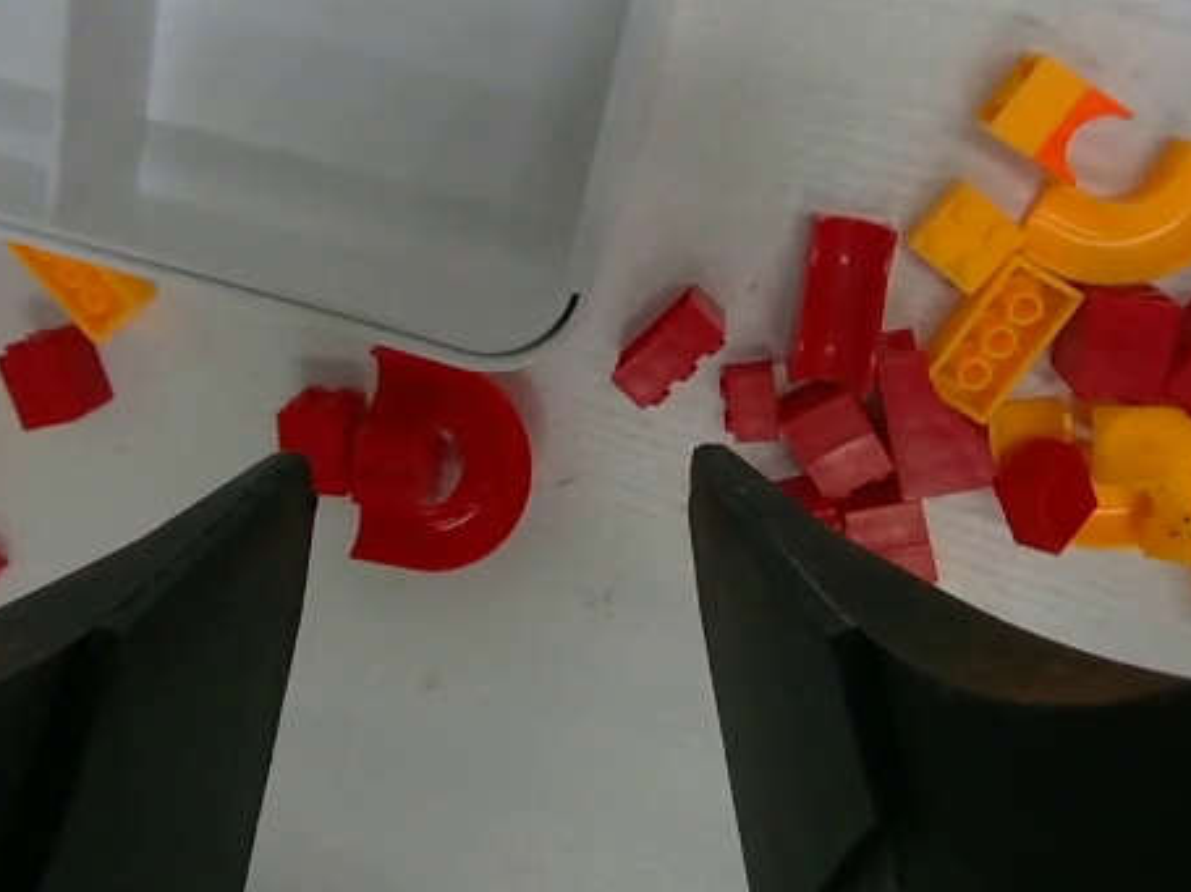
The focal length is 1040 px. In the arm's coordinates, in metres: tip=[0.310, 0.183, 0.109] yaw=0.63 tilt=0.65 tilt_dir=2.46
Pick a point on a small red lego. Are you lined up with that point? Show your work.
Small red lego: at (663, 357)
Where the gripper would land if it went straight down: (583, 332)
Offset right in the image: about 0.018 m
Offset up in the image: about -0.002 m
Image right, in the arm's axes = (cos(yaw), sin(yaw)) = (cos(0.63), sin(0.63)) = (0.808, 0.589)
Image up, in the arm's axes = (-sin(yaw), cos(yaw)) = (-0.589, 0.808)
Move = offset right * image right + offset up * image up = 0.018 * (0.808, 0.589) + (-0.002) * (-0.589, 0.808) = (0.016, 0.009) m
New position = tip + move = (0.310, 0.183) + (0.016, 0.009) = (0.326, 0.192) m
Distance to move = sqrt(0.016^2 + 0.009^2) = 0.018 m
Lined up (within 0.02 m)? 0.018 < 0.02, so yes
